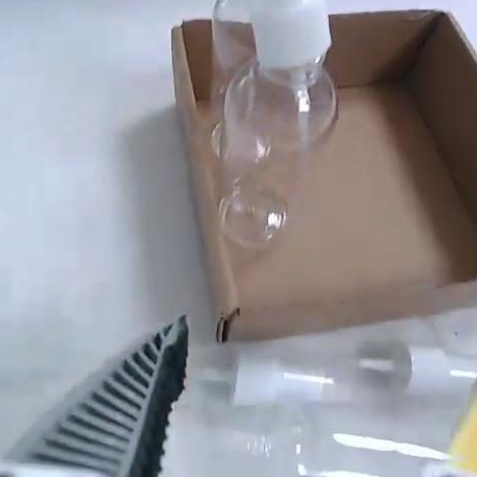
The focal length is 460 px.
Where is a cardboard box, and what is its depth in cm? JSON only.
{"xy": [422, 218], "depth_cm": 23.8}
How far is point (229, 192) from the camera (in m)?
0.24
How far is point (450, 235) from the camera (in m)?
0.23
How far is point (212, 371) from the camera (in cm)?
20.1
